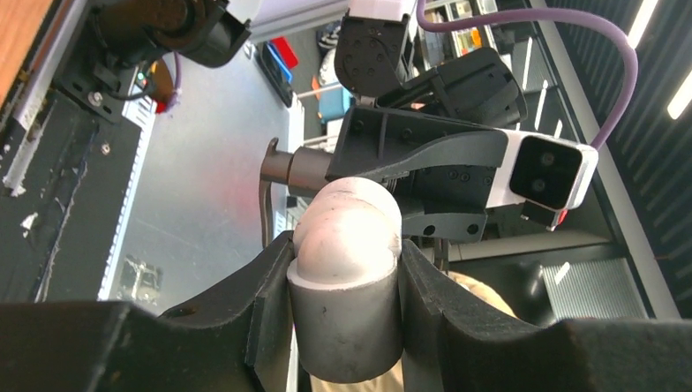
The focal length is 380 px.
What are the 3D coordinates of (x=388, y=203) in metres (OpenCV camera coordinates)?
(0.015, 0.003, 0.136)

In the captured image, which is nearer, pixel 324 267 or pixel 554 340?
pixel 554 340

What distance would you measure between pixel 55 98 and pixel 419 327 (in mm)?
406

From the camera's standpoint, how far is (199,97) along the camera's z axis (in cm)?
57.4

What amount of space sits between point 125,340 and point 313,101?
13.363 ft

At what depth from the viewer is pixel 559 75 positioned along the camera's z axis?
4.014m

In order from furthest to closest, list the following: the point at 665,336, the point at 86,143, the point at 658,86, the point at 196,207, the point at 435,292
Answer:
1. the point at 658,86
2. the point at 196,207
3. the point at 86,143
4. the point at 435,292
5. the point at 665,336

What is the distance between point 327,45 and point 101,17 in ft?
14.363

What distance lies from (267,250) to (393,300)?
0.042 meters

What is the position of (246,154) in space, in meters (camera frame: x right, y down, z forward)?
(-0.179, -0.076, 0.689)

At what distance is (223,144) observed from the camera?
619mm

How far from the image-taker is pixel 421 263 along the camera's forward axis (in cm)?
11.1

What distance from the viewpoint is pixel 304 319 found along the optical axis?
0.108m

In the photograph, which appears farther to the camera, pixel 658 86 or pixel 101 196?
pixel 658 86

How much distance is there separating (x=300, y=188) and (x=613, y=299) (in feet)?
13.630

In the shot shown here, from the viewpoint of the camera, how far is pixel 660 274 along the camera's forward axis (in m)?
3.315

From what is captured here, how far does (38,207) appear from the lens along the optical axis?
32.1cm

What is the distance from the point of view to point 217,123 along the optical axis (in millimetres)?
610

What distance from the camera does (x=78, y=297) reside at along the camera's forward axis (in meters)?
0.339

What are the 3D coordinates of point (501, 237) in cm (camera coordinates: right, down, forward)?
(163.8, 44.1, 397.9)

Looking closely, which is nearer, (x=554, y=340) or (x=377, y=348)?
(x=554, y=340)

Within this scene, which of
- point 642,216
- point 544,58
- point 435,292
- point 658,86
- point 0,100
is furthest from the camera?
point 544,58

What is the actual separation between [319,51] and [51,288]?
4.473 m
